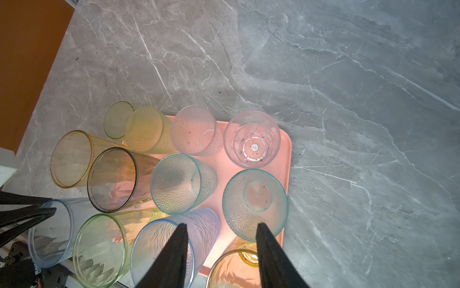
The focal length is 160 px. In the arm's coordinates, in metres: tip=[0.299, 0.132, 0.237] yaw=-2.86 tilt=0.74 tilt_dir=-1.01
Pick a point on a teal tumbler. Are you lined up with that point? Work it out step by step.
Teal tumbler: pixel (253, 202)
Where the gripper would land if lowered straight down: (247, 206)
Gap right in the image ≈ 0.008 m
Gap up in the image ≈ 0.005 m
Image right, in the arm's axes = (cos(yaw), sin(yaw)) = (cos(-2.86), sin(-2.86)) = (-0.961, -0.278)
Image up, in the arm's axes = (-sin(yaw), cos(yaw)) = (0.278, -0.961)
Move = gap right × image right + gap up × image up = 0.008 × (-0.961, -0.278) + 0.005 × (0.278, -0.961) = (-0.006, -0.007) m
Target = tip + move = (0.299, 0.132) + (-0.006, -0.007) = (0.293, 0.125) m
Distance to move = √((-0.006)² + (-0.007)²) = 0.009 m
Lined up (within 0.02 m)? 0.009 < 0.02, so yes
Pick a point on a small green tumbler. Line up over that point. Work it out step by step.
Small green tumbler: pixel (116, 120)
Where the gripper would land if lowered straight down: (247, 206)
Gap right in the image ≈ -0.262 m
Gap up in the image ≈ 0.138 m
Image right, in the arm's axes = (cos(yaw), sin(yaw)) = (cos(-2.86), sin(-2.86)) = (-0.961, -0.278)
Image up, in the arm's axes = (-sin(yaw), cos(yaw)) = (0.278, -0.961)
Move = gap right × image right + gap up × image up = -0.262 × (-0.961, -0.278) + 0.138 × (0.278, -0.961) = (0.290, -0.060) m
Target = tip + move = (0.299, 0.132) + (0.290, -0.060) = (0.589, 0.072) m
Distance to move = √(0.290² + (-0.060)²) = 0.296 m
Lined up already (within 0.02 m)? 0.296 ≥ 0.02, so no
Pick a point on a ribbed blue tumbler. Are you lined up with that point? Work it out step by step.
Ribbed blue tumbler: pixel (152, 239)
Where the gripper would land if lowered straight down: (247, 206)
Gap right in the image ≈ -0.115 m
Gap up in the image ≈ -0.038 m
Image right, in the arm's axes = (cos(yaw), sin(yaw)) = (cos(-2.86), sin(-2.86)) = (-0.961, -0.278)
Image up, in the arm's axes = (-sin(yaw), cos(yaw)) = (0.278, -0.961)
Move = gap right × image right + gap up × image up = -0.115 × (-0.961, -0.278) + (-0.038) × (0.278, -0.961) = (0.100, 0.068) m
Target = tip + move = (0.299, 0.132) + (0.100, 0.068) = (0.399, 0.200) m
Distance to move = √(0.100² + 0.068²) = 0.121 m
Lined up (within 0.02 m)? 0.121 ≥ 0.02, so no
